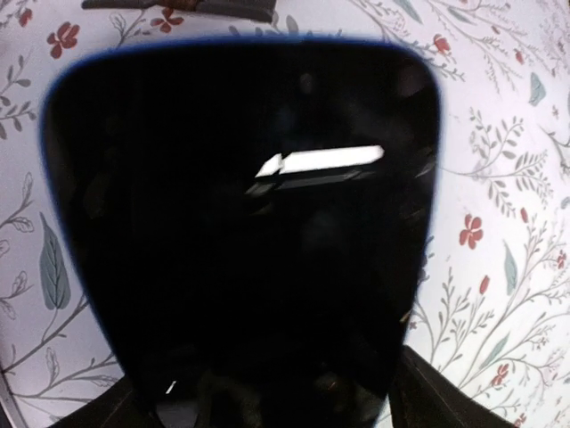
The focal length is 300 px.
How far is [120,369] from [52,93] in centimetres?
10.8

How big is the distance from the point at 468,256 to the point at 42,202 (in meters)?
0.179

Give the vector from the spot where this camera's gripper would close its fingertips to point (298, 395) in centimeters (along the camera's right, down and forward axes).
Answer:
(0.6, 2.0, 0.9)

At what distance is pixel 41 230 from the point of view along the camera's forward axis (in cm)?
8.6

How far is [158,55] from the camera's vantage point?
0.097 m

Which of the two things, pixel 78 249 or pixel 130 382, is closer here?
pixel 130 382

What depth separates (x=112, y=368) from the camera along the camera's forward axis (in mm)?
90

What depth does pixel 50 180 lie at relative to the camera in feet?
0.288

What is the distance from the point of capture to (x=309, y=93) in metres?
0.108

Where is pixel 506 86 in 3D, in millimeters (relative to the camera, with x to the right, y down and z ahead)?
(130, -72, 133)

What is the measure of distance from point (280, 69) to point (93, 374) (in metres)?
0.137

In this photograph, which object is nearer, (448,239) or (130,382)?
(130,382)

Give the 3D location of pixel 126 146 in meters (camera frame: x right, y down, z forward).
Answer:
(-0.054, -0.022, 0.094)

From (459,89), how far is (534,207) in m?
0.084

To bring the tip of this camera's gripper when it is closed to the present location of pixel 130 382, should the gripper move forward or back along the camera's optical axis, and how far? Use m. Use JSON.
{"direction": "back", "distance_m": 0.028}

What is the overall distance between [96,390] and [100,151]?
0.091m

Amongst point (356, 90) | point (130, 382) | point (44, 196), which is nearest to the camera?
point (130, 382)

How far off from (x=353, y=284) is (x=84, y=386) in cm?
11.3

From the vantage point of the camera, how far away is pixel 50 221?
0.087 metres

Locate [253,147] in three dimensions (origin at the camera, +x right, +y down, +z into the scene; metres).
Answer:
(-0.010, -0.021, 0.102)

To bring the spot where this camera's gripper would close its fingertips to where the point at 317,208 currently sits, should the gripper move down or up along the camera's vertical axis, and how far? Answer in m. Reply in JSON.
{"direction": "up", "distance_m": 0.052}

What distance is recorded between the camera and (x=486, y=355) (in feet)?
0.411

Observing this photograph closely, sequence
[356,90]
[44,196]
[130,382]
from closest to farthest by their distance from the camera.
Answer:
[130,382]
[44,196]
[356,90]

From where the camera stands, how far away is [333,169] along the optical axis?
0.109m

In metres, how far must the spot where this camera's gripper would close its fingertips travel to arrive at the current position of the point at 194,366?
0.032

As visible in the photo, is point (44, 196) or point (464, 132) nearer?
point (44, 196)

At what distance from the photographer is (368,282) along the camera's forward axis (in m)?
0.109
